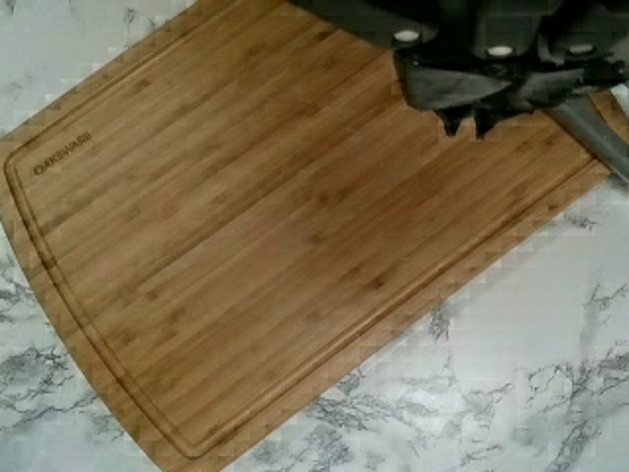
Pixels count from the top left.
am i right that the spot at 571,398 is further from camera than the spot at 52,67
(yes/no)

no

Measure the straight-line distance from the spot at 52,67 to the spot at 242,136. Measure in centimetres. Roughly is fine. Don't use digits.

eighteen centimetres

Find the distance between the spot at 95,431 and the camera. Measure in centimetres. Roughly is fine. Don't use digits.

forty-four centimetres

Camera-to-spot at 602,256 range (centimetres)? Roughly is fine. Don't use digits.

forty-two centimetres

